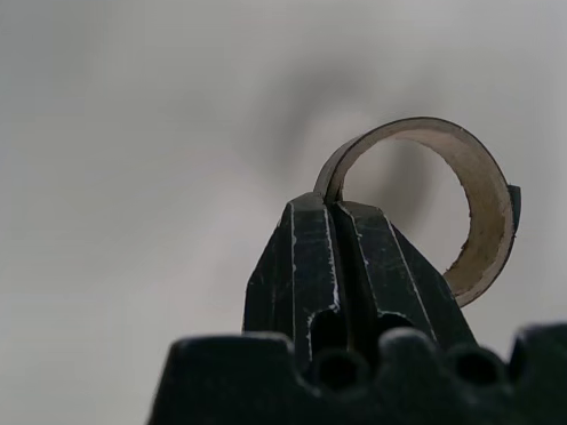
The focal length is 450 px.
[INFO] pixel (294, 270) camera distance: 7.0 centimetres
[INFO] sensor-to-pixel (248, 56) distance: 13.2 centimetres
[INFO] pixel (375, 142) distance from lens: 12.8 centimetres
[INFO] camera depth of pixel (332, 306): 6.3 centimetres
[INFO] pixel (431, 283) depth (from camera): 6.9 centimetres
[INFO] camera range to pixel (228, 29): 13.2 centimetres
[INFO] lens-to-pixel (196, 385) distance: 5.4 centimetres
